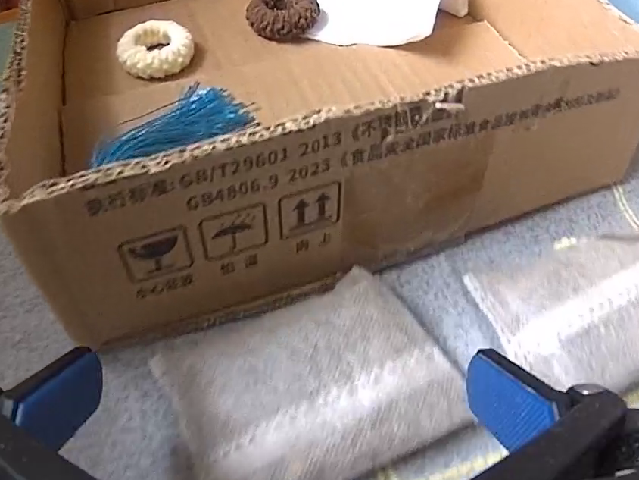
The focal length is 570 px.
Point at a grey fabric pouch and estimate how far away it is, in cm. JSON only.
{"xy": [297, 400], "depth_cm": 16.5}
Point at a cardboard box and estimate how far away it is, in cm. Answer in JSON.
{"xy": [376, 157], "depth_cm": 17.0}
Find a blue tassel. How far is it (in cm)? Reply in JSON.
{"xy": [204, 112], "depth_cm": 25.1}
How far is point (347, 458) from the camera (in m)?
0.155
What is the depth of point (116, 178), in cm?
14.2
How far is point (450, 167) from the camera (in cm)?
18.5
